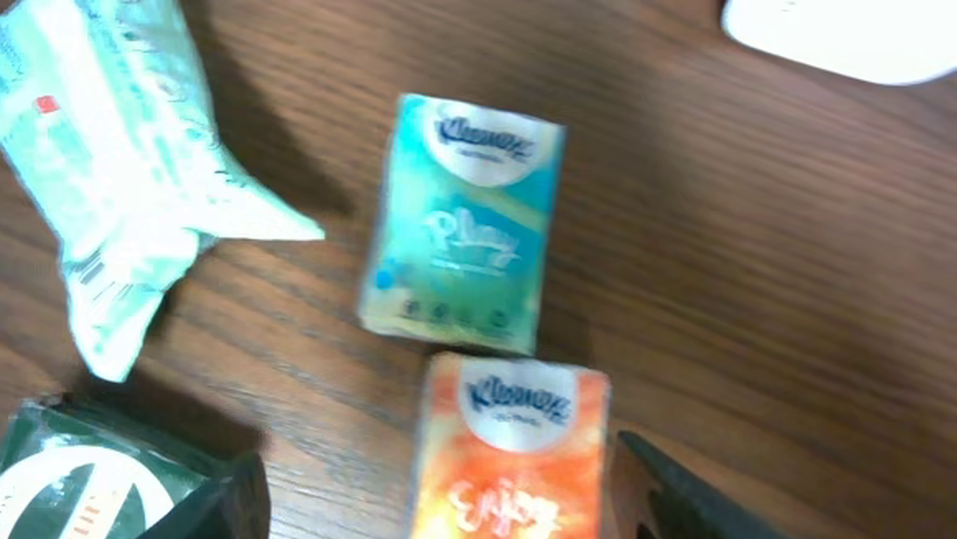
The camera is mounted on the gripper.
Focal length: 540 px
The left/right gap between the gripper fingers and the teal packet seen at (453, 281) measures 0.8 centimeters right.
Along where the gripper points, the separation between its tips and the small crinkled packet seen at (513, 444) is 4.3 centimeters.
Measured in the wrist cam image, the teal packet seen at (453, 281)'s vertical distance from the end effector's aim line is 1.1 centimeters up.
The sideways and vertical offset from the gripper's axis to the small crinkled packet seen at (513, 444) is 2.4 centimeters right and 2.6 centimeters down.
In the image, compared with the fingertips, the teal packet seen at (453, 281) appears higher.
